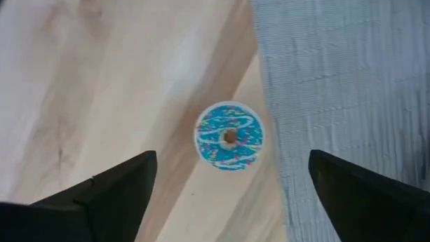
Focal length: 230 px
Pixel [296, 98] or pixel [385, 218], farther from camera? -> Pixel [296, 98].
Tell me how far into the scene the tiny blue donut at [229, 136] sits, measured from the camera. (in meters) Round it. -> Approximately 0.16 metres.
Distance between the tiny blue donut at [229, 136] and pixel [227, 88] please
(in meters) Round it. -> Approximately 0.04 metres.
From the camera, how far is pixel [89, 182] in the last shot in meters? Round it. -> Approximately 0.07 metres.
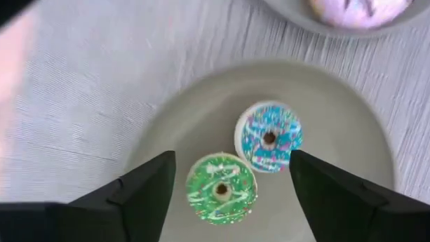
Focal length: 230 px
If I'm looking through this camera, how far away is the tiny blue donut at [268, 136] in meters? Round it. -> Approximately 0.16 metres.
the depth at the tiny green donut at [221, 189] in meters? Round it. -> Approximately 0.16 metres.
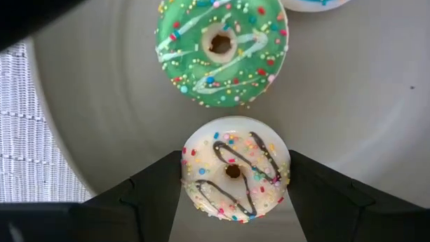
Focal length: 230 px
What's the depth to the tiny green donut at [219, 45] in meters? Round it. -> Approximately 0.09 metres.
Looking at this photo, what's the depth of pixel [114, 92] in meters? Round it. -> Approximately 0.10 metres.
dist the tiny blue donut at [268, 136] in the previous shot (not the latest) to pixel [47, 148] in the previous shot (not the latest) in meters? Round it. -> Approximately 0.15 metres.
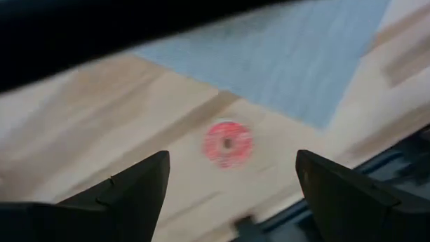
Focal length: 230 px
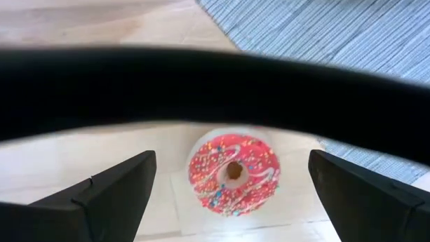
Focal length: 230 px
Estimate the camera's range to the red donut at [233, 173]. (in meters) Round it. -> Approximately 0.12 metres.
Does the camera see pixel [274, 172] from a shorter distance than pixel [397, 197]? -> No.
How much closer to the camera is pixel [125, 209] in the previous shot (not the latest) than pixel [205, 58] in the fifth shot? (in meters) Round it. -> 0.05 metres.
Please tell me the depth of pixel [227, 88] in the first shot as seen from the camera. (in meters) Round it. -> Approximately 0.17 metres.
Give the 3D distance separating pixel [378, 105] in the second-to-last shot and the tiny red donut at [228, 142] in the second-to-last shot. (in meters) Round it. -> Approximately 0.16 metres.
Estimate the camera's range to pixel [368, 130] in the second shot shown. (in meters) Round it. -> Approximately 0.18 metres.
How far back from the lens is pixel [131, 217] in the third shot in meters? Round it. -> Approximately 0.06 metres.
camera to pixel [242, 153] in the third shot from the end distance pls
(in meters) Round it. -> Approximately 0.10 metres.
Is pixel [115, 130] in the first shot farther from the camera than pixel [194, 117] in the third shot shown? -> Yes.
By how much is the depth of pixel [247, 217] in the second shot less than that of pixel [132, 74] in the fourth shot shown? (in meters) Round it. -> 0.03 metres.
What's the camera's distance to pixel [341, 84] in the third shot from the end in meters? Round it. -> Approximately 0.10 metres.
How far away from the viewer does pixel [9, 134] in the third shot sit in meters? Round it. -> Approximately 0.12 metres.
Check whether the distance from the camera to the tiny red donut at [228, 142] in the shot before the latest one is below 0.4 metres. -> Yes.
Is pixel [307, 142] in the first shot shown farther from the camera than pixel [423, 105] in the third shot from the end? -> Yes.
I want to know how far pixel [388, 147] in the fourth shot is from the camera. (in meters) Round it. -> Approximately 0.24 metres.
